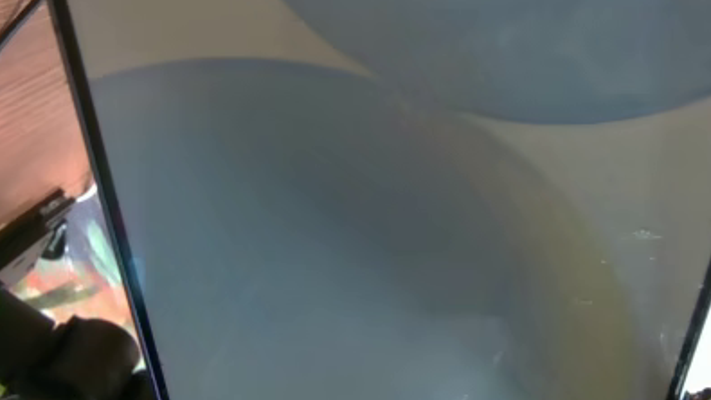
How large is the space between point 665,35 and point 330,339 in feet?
0.18

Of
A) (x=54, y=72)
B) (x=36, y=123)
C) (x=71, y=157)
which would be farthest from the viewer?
(x=71, y=157)

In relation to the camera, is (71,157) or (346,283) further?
(71,157)

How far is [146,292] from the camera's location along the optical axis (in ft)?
0.25

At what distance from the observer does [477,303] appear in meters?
0.07

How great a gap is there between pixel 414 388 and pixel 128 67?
54 mm

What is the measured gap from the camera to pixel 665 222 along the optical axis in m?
0.07

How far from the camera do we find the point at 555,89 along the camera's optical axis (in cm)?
6.3

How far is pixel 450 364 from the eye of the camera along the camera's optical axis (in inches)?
3.06

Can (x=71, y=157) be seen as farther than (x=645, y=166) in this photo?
Yes

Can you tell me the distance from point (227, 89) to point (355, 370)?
0.04m

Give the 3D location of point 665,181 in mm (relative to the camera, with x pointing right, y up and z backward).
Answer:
(35, 2, -65)

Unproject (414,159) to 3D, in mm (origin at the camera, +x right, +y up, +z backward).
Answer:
(7, 5, -67)

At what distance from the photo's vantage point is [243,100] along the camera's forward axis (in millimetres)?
66

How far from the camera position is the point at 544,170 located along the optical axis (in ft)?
0.22

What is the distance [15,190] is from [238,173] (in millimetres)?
493

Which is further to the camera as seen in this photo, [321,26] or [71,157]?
[71,157]

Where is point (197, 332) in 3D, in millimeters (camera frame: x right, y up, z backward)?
(-21, -18, -79)

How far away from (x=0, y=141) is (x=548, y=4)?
1.417 feet

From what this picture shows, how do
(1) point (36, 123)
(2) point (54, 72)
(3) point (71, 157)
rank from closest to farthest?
(2) point (54, 72), (1) point (36, 123), (3) point (71, 157)

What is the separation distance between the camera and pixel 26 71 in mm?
369

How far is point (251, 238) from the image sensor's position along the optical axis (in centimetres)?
7.3

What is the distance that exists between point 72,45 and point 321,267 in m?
0.04
